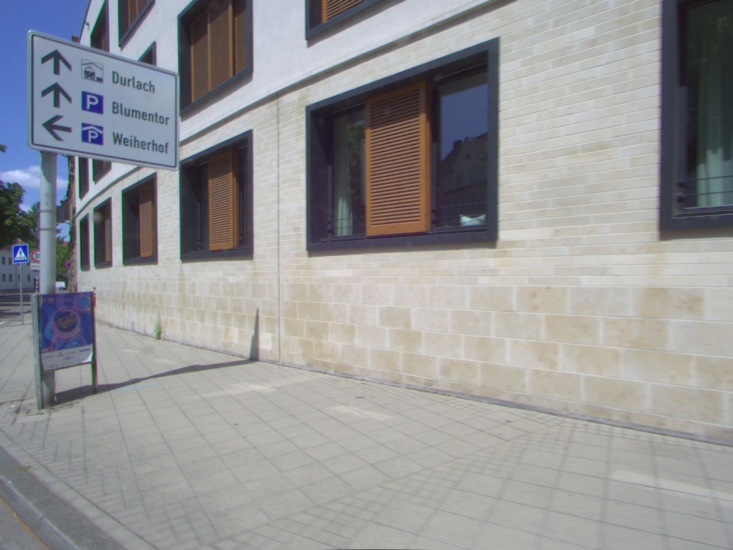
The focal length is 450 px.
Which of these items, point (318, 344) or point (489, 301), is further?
point (318, 344)

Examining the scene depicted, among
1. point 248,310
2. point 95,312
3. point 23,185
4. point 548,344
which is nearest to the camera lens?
point 548,344

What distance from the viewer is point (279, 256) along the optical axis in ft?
23.7

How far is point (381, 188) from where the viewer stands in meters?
6.07

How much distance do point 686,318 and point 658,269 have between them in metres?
0.45

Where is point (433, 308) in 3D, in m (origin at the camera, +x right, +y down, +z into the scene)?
(0.79, 0.38, 5.32)

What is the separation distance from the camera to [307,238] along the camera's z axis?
6.76 m

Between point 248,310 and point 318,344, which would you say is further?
point 248,310

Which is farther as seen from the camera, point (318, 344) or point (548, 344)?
point (318, 344)

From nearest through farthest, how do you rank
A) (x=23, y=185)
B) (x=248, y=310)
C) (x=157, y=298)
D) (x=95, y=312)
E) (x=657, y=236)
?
(x=657, y=236), (x=95, y=312), (x=248, y=310), (x=157, y=298), (x=23, y=185)

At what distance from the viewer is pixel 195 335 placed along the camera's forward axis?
9.47 m

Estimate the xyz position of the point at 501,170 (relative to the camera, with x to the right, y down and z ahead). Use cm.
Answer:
(143, -106, 477)

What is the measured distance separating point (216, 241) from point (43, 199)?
3933mm

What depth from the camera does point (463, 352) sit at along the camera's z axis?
5.04m

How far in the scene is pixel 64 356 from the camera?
538 centimetres

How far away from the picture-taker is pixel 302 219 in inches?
269

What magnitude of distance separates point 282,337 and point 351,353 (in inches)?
59.4

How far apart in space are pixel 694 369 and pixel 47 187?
6815 millimetres

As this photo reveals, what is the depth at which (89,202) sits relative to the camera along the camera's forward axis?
18.0m

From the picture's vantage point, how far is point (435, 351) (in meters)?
5.29

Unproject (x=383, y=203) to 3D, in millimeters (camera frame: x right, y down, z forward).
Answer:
(230, -922, 6025)

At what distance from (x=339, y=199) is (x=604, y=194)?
4.00m

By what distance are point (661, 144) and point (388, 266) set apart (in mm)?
3090
